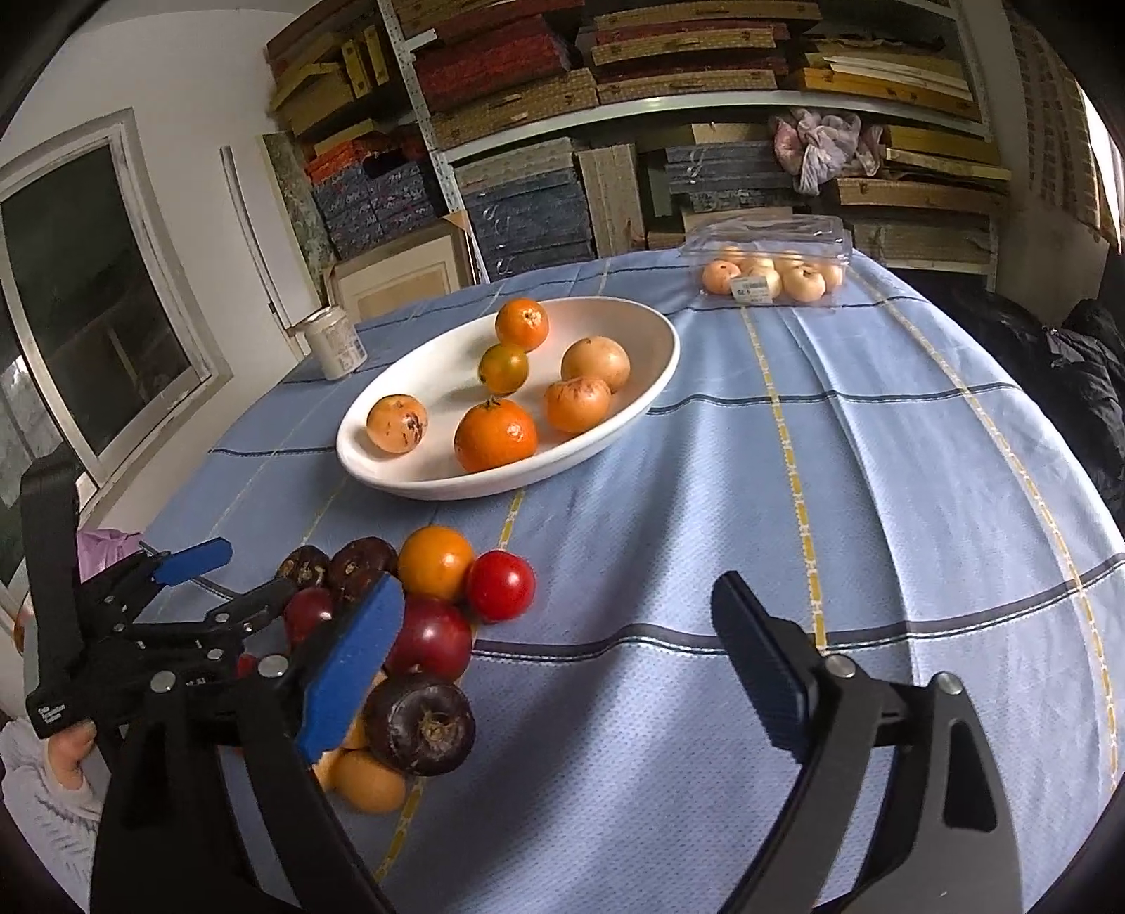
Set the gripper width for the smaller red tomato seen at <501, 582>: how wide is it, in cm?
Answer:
3.0 cm.
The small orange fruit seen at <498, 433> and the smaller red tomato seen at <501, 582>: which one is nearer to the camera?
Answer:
The smaller red tomato.
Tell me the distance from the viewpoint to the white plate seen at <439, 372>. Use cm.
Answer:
38.3 cm.
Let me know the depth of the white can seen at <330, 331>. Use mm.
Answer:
465 mm.
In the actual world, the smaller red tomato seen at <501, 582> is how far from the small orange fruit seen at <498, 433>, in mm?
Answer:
84 mm.
